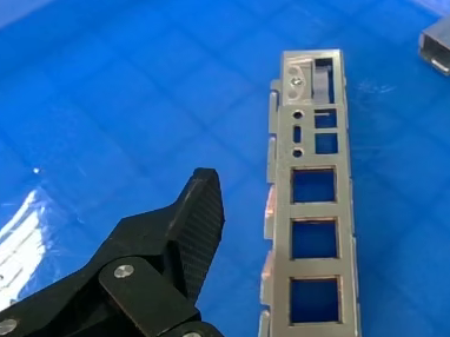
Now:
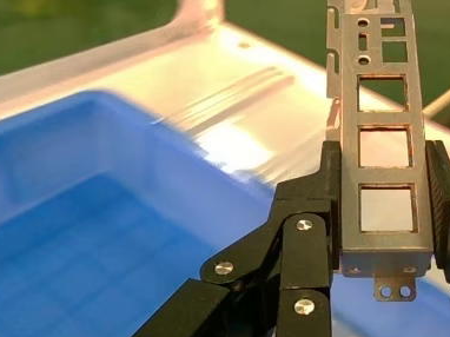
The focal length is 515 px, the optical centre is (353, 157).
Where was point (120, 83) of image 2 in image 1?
out of view
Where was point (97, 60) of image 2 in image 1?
out of view
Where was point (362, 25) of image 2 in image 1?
moved
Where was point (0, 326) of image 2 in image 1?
[150, 99]
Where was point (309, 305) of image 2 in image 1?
on the gripper
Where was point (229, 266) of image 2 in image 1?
on the gripper
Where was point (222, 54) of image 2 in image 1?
out of view
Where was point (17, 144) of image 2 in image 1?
out of view
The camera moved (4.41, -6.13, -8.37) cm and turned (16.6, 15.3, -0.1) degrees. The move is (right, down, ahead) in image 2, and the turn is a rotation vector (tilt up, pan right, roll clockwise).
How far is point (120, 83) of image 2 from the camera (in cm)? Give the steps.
Match in image 1: out of view, so can't triangulate
Estimated depth ≈ 54.3 cm
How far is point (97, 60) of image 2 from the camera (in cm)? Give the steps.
Match in image 1: out of view, so can't triangulate
Estimated depth ≈ 55.7 cm
